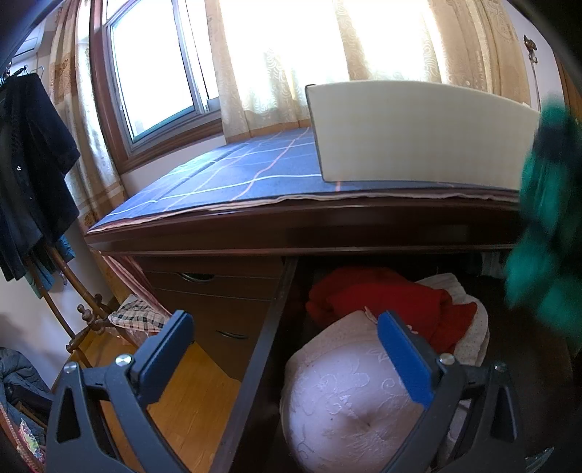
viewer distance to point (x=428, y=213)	13.7 cm.
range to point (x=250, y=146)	48.5 cm.
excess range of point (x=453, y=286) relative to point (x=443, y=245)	3.9 cm.
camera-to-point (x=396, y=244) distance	16.9 cm.
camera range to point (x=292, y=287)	19.6 cm.
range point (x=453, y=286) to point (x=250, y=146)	48.8 cm.
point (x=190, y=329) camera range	10.0 cm.
